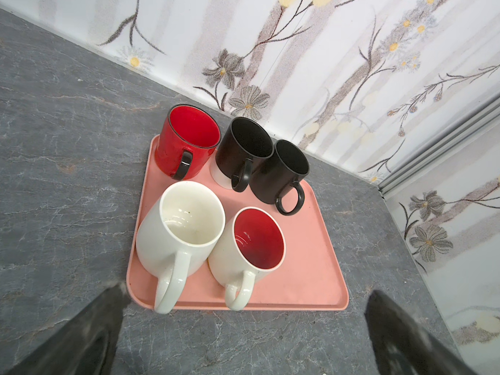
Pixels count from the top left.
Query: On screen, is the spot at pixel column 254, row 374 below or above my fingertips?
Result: below
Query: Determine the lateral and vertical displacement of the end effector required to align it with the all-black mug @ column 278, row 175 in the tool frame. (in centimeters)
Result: right: 6.7; down: 13.1
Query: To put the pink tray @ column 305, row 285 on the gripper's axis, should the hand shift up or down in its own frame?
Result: down
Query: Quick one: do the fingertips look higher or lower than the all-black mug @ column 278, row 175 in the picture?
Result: lower
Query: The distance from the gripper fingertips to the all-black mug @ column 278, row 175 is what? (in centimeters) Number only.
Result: 35.3
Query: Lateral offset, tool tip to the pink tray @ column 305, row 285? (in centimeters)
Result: right: 10.7
